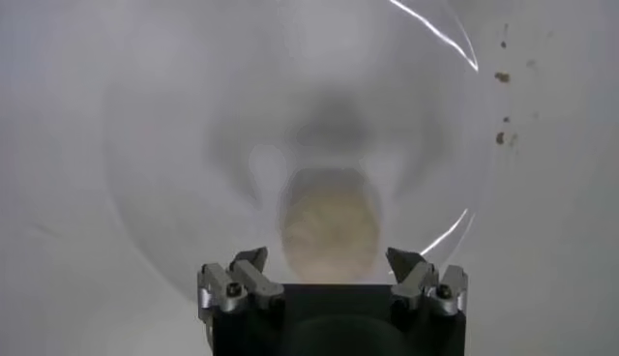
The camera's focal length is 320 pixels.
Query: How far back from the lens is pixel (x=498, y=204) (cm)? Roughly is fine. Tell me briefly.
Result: I'd estimate 29 centimetres.
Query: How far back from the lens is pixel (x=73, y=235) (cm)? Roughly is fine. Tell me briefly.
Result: I'd estimate 26 centimetres.
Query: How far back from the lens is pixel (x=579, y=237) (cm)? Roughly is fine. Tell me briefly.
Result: I'd estimate 30 centimetres.
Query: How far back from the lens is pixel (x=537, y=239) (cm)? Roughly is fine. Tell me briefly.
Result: I'd estimate 29 centimetres.
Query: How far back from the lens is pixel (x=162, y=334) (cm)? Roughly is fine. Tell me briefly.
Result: I'd estimate 27 centimetres.
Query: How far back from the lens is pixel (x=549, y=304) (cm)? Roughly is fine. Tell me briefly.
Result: I'd estimate 30 centimetres.
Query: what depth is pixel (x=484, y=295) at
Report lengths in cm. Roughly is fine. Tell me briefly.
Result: The camera is 29 centimetres from pixel (x=484, y=295).
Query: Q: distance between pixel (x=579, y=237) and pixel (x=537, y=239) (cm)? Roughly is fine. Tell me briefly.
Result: Just about 4 centimetres.
